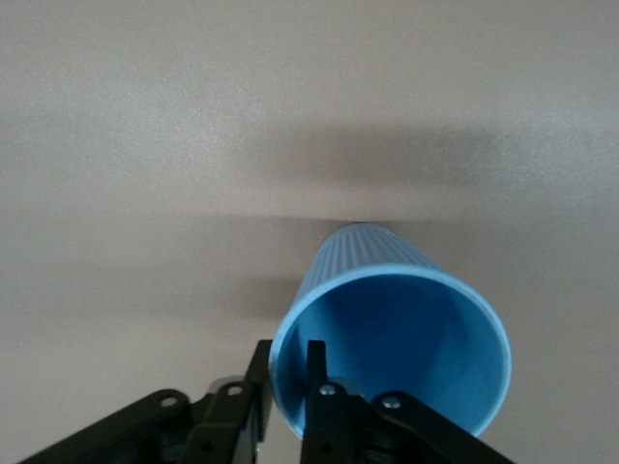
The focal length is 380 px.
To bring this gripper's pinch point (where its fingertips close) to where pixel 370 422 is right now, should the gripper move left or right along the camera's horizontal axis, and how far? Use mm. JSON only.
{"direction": "right", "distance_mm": 27}

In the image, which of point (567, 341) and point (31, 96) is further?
point (567, 341)

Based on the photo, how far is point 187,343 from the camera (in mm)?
234

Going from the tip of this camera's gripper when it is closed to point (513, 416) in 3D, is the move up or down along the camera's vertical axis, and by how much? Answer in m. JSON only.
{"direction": "down", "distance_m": 0.060}

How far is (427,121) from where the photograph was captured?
20.5 cm

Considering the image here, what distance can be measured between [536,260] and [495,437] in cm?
12.8

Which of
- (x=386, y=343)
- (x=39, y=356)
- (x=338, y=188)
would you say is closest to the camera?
(x=386, y=343)

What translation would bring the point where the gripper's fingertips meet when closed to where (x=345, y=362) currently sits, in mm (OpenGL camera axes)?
(26, 4, -8)

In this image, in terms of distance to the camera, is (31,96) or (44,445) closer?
(31,96)

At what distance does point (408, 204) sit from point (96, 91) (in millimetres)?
181

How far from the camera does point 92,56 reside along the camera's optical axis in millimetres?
193

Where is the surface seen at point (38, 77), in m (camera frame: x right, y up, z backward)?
(-0.143, 0.083, -0.194)

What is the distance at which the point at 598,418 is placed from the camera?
0.255 m

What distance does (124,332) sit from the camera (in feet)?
0.757

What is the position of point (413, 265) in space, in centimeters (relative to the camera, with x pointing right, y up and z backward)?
(3.0, -0.9, -11.3)

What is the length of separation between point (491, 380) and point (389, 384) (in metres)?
0.046

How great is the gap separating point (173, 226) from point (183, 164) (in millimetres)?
36

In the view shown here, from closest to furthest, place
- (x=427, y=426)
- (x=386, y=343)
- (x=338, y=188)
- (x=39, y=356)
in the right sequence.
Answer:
1. (x=427, y=426)
2. (x=386, y=343)
3. (x=338, y=188)
4. (x=39, y=356)

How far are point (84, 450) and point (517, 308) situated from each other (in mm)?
233

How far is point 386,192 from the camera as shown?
21.4cm

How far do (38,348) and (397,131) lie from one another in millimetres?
253

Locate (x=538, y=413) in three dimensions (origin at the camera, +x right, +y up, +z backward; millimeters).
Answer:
(154, -121, -253)

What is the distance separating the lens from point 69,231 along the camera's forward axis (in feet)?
0.704

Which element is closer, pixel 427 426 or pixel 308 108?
pixel 427 426

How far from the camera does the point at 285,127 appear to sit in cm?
20.4

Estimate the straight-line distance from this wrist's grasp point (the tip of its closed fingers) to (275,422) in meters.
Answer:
0.108

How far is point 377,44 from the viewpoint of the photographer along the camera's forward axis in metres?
0.195
